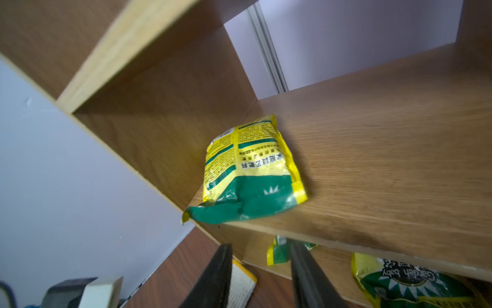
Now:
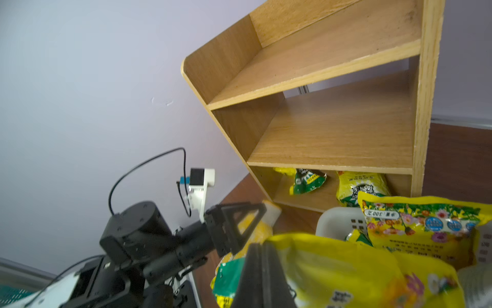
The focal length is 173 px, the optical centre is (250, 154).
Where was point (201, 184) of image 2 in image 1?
moved
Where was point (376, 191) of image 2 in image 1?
hidden
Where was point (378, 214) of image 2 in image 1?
out of view
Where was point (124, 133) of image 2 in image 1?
out of view
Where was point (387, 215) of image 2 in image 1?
out of view
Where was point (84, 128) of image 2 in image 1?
out of view
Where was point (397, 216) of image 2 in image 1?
out of view
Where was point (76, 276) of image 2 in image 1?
out of view
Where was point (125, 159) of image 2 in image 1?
out of view
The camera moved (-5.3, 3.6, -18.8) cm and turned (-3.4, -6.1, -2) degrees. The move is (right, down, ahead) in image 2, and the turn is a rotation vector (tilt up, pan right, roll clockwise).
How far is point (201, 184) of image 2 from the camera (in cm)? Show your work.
Match in image 1: it moved, so can't triangulate
Estimated depth ~ 30.5 cm
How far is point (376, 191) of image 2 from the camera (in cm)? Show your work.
Match in image 1: hidden, so can't triangulate
Estimated depth ~ 34.7 cm
